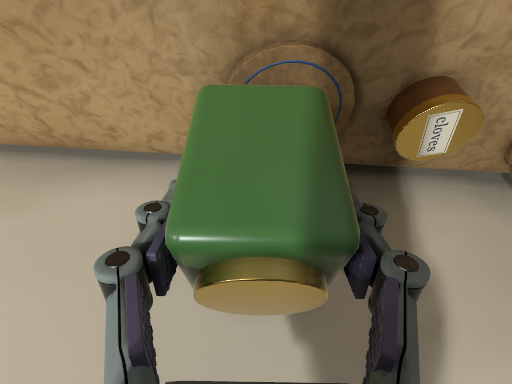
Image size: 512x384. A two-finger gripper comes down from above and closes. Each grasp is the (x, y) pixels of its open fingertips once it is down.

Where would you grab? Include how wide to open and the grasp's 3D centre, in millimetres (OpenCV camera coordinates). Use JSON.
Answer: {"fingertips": [[375, 139], [486, 81]], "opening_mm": 75, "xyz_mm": [125, -58, 200]}

